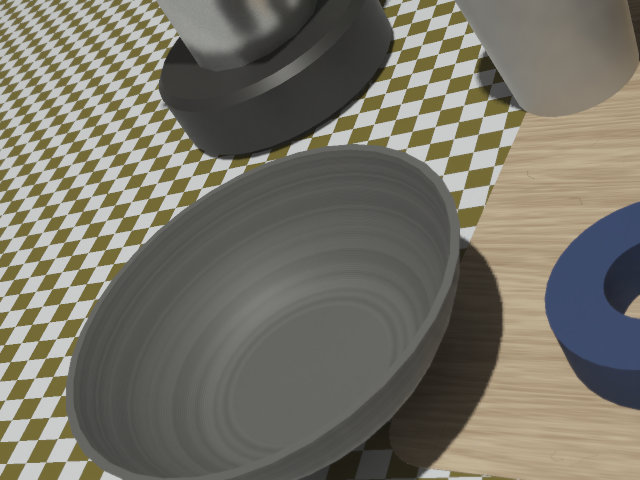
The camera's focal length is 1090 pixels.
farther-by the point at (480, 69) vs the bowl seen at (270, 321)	6.4 centimeters
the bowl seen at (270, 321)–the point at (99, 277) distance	12.2 centimeters
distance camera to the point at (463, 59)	48.3 centimeters
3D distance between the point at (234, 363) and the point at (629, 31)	19.4 centimeters
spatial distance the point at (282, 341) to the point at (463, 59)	16.5 centimeters
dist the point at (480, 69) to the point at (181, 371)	18.7 centimeters
